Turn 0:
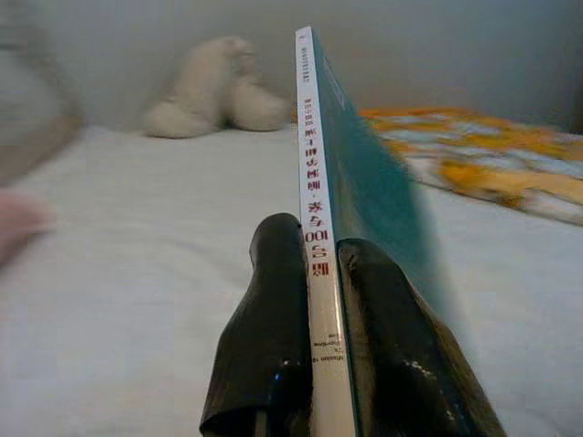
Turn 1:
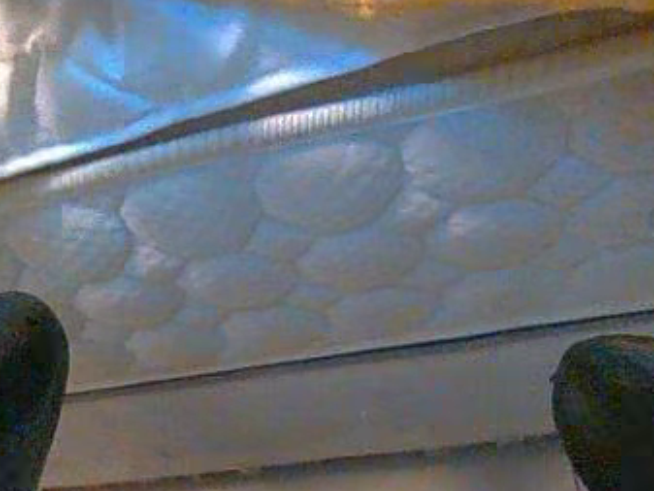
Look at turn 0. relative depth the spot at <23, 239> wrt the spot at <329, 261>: 43.6 centimetres
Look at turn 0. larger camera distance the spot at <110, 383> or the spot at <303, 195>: the spot at <110, 383>
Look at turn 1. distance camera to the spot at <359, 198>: 36.8 centimetres
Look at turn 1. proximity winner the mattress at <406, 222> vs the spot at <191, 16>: the spot at <191, 16>
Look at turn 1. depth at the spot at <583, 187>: 36.8 centimetres
